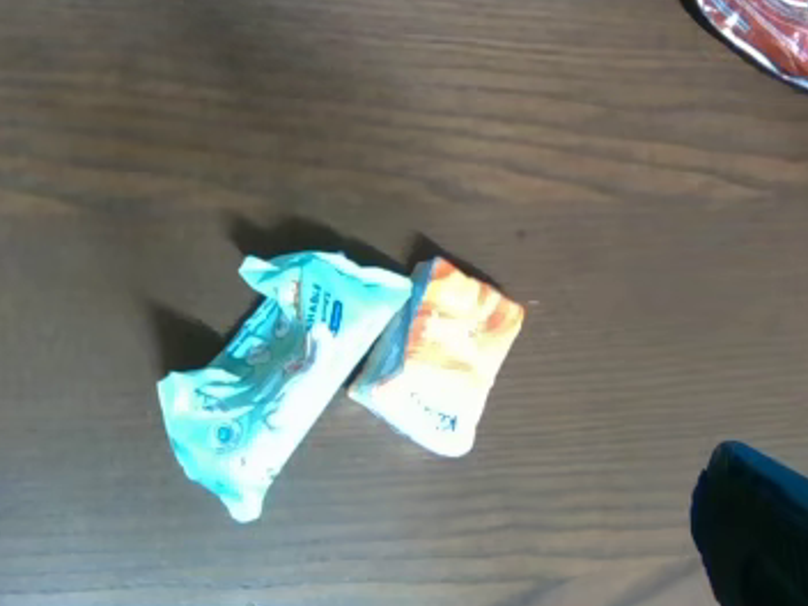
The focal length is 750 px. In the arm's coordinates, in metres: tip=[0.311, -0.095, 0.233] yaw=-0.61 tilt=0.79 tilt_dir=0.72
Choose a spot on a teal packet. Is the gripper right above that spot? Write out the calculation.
Teal packet: at (242, 405)
Going straight down, the gripper lands at: (208, 460)
Offset right in the picture ≈ 0.012 m
Offset up in the picture ≈ 0.021 m
Picture right, in the arm's axes = (cos(yaw), sin(yaw)) = (cos(-0.61), sin(-0.61)) = (0.820, -0.573)
Picture up, in the arm's axes = (-sin(yaw), cos(yaw)) = (0.573, 0.820)
Move = offset right × picture right + offset up × picture up = 0.012 × (0.820, -0.573) + 0.021 × (0.573, 0.820) = (0.022, 0.010) m
New position = tip + move = (0.311, -0.095) + (0.022, 0.010) = (0.333, -0.085) m
Length of the move = √(0.022² + 0.010²) = 0.024 m
Lined up (within 0.02 m)? 0.024 ≥ 0.02, so no
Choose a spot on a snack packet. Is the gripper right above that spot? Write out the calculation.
Snack packet: at (434, 363)
Going straight down, the gripper lands at: (208, 460)
Offset right in the picture ≈ 0.093 m
Offset up in the picture ≈ 0.040 m
Picture right, in the arm's axes = (cos(yaw), sin(yaw)) = (cos(-0.61), sin(-0.61)) = (0.820, -0.573)
Picture up, in the arm's axes = (-sin(yaw), cos(yaw)) = (0.573, 0.820)
Move = offset right × picture right + offset up × picture up = 0.093 × (0.820, -0.573) + 0.040 × (0.573, 0.820) = (0.099, -0.020) m
New position = tip + move = (0.311, -0.095) + (0.099, -0.020) = (0.410, -0.115) m
Length of the move = √(0.099² + (-0.020)²) = 0.101 m
Lined up (within 0.02 m)? 0.101 ≥ 0.02, so no
